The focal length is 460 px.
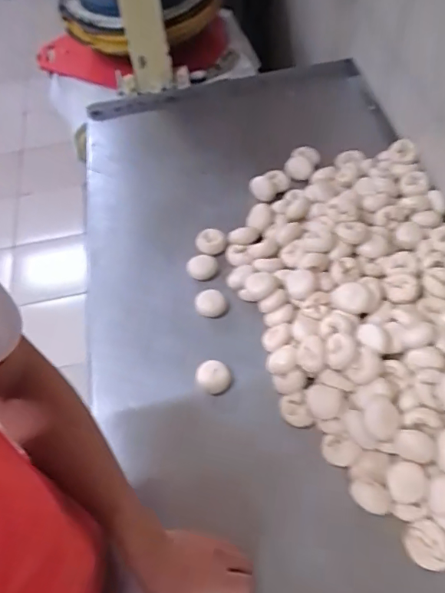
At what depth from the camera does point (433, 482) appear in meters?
0.554

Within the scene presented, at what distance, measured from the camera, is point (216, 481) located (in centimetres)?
60.1

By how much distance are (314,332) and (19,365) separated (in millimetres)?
390

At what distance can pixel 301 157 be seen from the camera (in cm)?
93.2

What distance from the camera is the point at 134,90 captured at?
109.0cm

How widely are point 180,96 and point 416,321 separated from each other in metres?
0.782

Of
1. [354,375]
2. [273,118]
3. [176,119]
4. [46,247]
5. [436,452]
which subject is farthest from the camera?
[46,247]

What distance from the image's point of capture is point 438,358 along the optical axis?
596mm

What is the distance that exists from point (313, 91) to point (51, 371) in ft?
2.967

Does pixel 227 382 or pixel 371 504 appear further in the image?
pixel 227 382

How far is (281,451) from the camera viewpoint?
2.004 feet

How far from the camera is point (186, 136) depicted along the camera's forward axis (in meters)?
1.050

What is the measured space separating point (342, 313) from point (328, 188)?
0.274 meters

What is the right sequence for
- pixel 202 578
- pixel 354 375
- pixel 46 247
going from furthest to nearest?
pixel 46 247, pixel 354 375, pixel 202 578

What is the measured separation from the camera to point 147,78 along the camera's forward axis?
110.1 cm

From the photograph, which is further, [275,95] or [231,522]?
[275,95]

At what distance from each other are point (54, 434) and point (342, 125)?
3.234ft

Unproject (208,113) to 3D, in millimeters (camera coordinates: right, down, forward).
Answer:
(-33, -423, 1064)

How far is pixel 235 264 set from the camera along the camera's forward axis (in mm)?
775

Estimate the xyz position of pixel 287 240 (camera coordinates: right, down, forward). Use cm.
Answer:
(11.0, -9.5, 77.9)

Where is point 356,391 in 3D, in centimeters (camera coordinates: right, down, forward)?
(17.8, 12.7, 61.2)

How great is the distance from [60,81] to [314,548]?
4.324 feet

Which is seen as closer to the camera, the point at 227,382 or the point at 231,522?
the point at 231,522
